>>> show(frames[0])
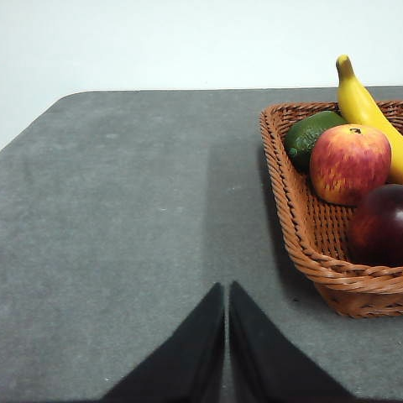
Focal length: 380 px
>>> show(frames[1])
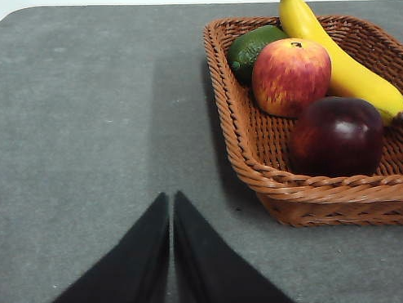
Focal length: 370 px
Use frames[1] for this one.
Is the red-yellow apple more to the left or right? Right.
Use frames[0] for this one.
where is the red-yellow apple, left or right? Right.
